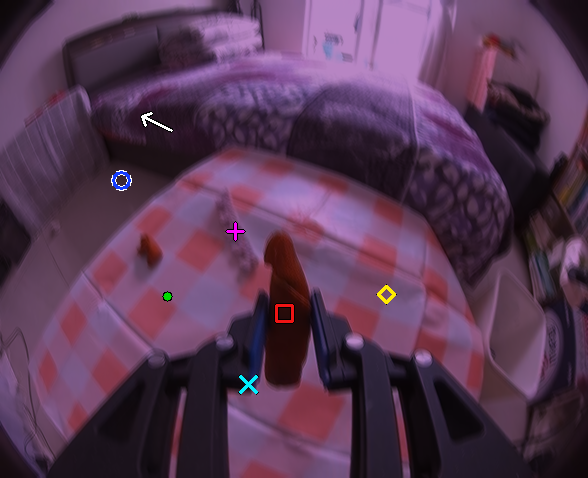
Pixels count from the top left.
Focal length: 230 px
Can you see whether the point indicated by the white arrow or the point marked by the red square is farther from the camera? The point indicated by the white arrow
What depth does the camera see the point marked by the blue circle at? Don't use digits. Eighty-one centimetres
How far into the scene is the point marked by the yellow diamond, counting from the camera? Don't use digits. Twenty-seven centimetres
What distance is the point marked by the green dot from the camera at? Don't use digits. Twenty-five centimetres
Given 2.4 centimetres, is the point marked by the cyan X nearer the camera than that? Nope
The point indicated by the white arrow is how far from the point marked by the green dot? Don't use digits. Seventy centimetres
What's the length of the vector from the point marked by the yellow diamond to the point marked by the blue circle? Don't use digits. One hundred twelve centimetres
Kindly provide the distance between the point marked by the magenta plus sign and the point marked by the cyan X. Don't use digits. Twenty-seven centimetres
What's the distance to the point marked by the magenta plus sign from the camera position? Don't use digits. Thirty-one centimetres
